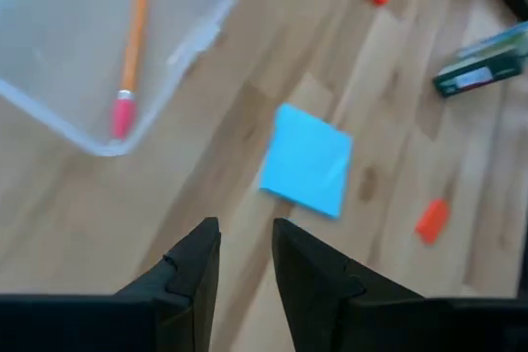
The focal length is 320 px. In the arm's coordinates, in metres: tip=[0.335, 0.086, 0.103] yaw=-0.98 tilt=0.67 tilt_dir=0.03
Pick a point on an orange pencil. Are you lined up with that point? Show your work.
Orange pencil: pixel (125, 107)
Spot straight below the gripper: (172, 239)
Error right in the image: about -0.037 m
Error up in the image: about 0.084 m
Image right, in the arm's axes = (cos(yaw), sin(yaw)) = (cos(-0.98), sin(-0.98)) = (0.557, -0.830)
Image up, in the arm's axes = (-sin(yaw), cos(yaw)) = (0.830, 0.557)
Move = error right * image right + error up * image up = -0.037 * (0.557, -0.830) + 0.084 * (0.830, 0.557) = (0.049, 0.077) m
New position = tip + move = (0.335, 0.086) + (0.049, 0.077) = (0.384, 0.163) m
Distance to move = sqrt(0.049^2 + 0.077^2) = 0.091 m
Lined up (within 0.02 m)? 0.091 >= 0.02, so no
